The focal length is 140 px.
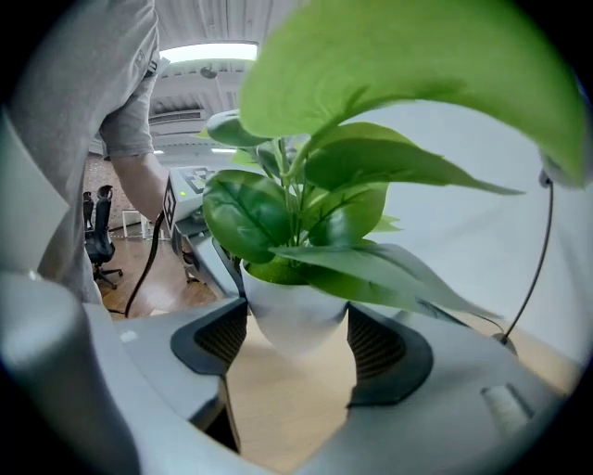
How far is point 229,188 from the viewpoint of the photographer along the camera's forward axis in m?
0.068

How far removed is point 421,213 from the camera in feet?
1.812

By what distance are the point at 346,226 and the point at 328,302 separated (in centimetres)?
4.2

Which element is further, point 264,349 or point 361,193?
point 264,349

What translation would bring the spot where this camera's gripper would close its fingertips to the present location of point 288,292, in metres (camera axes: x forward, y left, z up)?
(-0.042, -0.003, 0.025)

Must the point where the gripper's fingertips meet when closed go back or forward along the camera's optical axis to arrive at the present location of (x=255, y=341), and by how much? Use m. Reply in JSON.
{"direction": "forward", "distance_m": 0.115}

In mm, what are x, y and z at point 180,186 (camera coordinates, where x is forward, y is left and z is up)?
(126, 133, 54)

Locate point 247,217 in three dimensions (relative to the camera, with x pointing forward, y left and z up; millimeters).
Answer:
(71, 26, 9)

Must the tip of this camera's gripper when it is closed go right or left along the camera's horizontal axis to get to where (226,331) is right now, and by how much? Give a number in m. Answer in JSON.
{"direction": "left", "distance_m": 0.031}

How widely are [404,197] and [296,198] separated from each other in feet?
2.742

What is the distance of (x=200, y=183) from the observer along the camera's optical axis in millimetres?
150

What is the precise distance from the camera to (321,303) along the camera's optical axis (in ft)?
0.223

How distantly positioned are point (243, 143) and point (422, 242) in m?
0.797

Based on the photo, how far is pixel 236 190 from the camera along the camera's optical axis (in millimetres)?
68

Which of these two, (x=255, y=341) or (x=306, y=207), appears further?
(x=255, y=341)

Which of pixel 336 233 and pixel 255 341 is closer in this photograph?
pixel 336 233

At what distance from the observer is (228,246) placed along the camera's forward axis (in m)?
0.070

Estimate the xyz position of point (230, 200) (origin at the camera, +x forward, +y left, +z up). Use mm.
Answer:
(69, 36, 18)

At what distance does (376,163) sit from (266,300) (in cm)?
8.6

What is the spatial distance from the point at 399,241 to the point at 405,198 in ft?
0.789

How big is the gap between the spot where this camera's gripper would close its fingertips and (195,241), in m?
0.109

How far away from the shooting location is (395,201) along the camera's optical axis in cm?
70.2

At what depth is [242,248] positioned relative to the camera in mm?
72

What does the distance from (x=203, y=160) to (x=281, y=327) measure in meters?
4.812

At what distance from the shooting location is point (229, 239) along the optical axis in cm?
7.0
